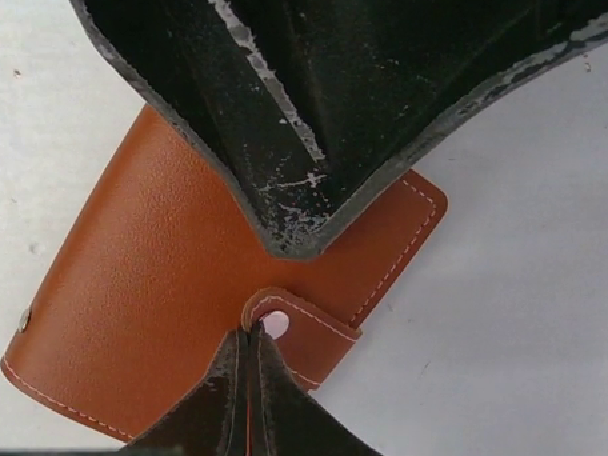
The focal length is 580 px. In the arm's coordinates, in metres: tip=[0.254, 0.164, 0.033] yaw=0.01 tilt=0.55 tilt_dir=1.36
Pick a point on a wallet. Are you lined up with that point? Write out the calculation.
Wallet: pixel (164, 275)
Spot straight below the gripper: (237, 304)
Offset right in the picture ≈ -0.021 m
Offset up in the picture ≈ 0.017 m
Picture right, in the arm's axes = (cos(yaw), sin(yaw)) = (cos(0.01), sin(0.01)) = (1.000, 0.010)
Picture up, in the arm's axes = (-sin(yaw), cos(yaw)) = (-0.010, 1.000)
Move = offset right · picture right + offset up · picture up = -0.021 · (1.000, 0.010) + 0.017 · (-0.010, 1.000) = (-0.021, 0.017) m
New position = tip + move = (0.254, 0.164) + (-0.021, 0.017) = (0.233, 0.181) m
Length of the move = √((-0.021)² + 0.017²) = 0.027 m
Lined up (within 0.02 m)? 0.027 ≥ 0.02, so no
